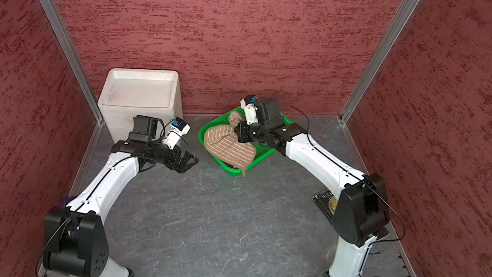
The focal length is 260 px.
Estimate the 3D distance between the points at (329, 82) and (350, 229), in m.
0.789
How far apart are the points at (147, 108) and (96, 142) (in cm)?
39.2
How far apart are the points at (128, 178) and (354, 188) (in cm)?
47.1
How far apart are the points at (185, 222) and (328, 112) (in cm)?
86.6
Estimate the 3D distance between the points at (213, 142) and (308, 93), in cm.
55.4
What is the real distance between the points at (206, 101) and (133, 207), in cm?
56.7
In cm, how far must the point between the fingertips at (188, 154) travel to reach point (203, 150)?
7.6
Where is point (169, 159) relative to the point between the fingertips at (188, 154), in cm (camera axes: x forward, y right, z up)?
-8.9, -4.8, -0.9
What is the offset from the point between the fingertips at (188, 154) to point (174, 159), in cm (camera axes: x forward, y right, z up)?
-10.3, -3.2, -0.6
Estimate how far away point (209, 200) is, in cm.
95.5
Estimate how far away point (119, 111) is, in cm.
91.4
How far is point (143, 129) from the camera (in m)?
0.675
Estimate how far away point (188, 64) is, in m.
1.048
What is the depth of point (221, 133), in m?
0.899
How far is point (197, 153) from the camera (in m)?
1.098
